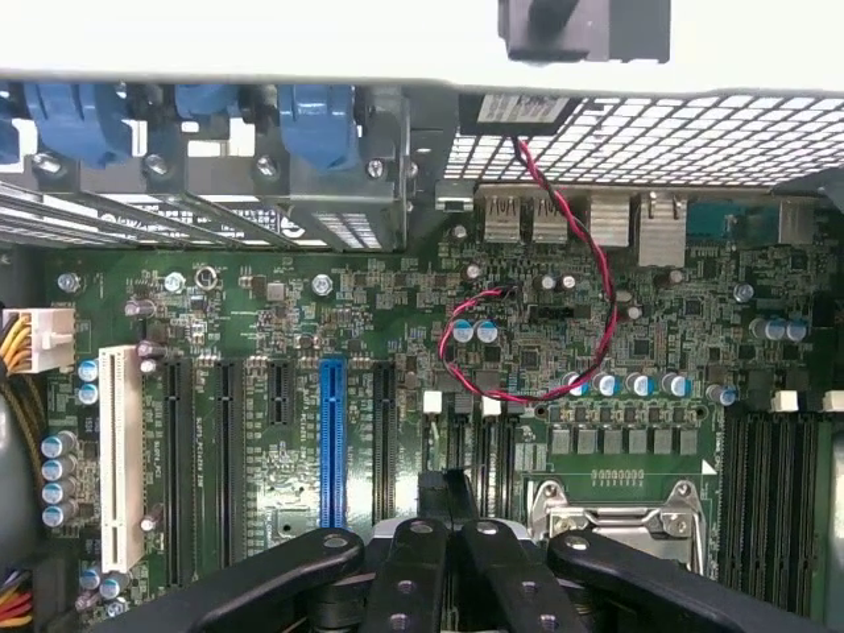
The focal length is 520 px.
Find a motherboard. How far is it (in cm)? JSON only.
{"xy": [300, 396], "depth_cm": 20.9}
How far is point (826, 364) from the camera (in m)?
0.215
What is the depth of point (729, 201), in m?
0.188
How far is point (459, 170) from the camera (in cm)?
15.9
